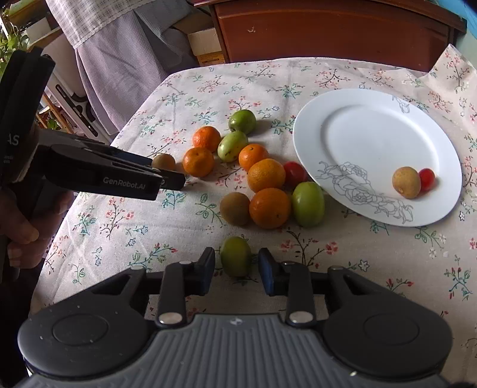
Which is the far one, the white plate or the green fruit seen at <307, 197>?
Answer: the white plate
